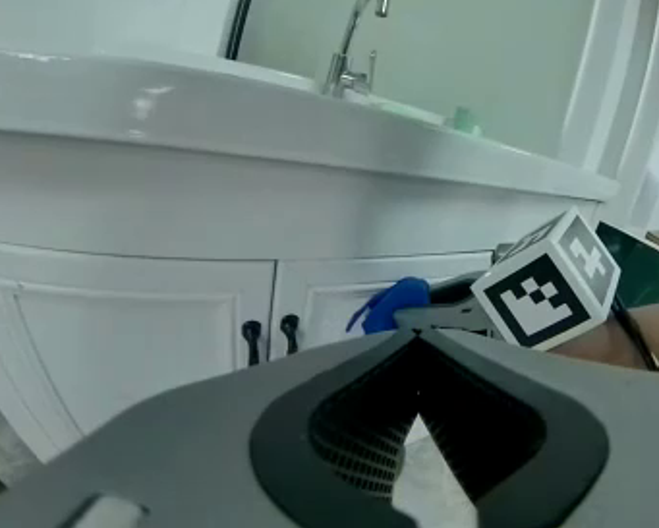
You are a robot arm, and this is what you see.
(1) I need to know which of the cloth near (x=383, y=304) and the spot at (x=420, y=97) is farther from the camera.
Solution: spot at (x=420, y=97)
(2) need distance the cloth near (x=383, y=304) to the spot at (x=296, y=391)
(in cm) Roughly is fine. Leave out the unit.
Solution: 24
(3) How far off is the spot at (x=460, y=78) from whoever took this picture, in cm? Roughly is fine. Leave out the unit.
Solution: 83
